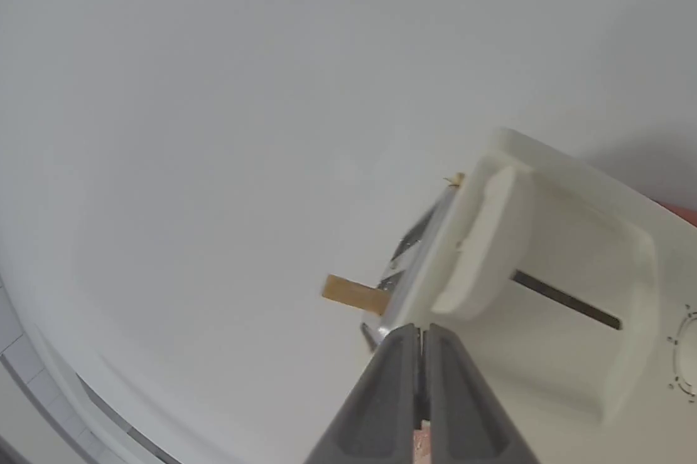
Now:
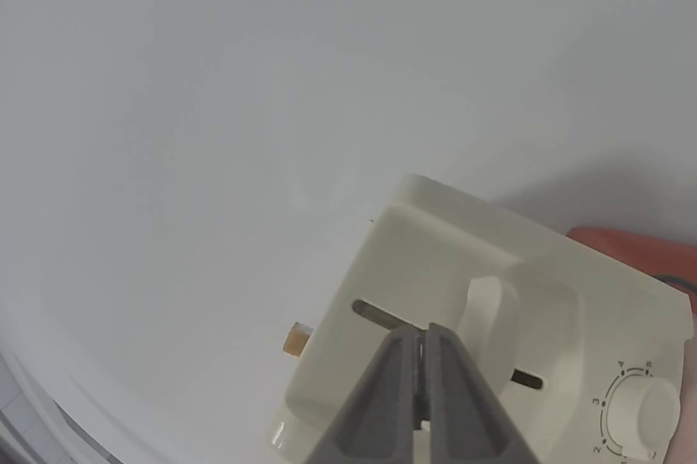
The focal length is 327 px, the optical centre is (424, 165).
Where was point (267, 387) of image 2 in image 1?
[305, 357]
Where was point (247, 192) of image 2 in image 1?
[297, 160]
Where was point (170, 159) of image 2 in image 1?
[218, 128]
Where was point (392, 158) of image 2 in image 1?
[447, 125]
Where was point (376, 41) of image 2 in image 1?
[434, 11]
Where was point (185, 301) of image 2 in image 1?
[226, 271]
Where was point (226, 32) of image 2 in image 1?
[281, 1]
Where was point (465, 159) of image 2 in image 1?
[519, 128]
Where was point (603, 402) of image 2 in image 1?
[675, 341]
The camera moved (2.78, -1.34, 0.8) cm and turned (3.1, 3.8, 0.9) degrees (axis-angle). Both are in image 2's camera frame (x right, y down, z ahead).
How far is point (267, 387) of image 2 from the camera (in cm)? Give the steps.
Same point in image 1: (305, 357)
Lens distortion: too large to triangulate
Estimated depth ≈ 39.5 cm
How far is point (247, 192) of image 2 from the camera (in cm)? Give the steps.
Same point in image 1: (297, 160)
Lens distortion: too large to triangulate
Estimated depth ≈ 30.3 cm
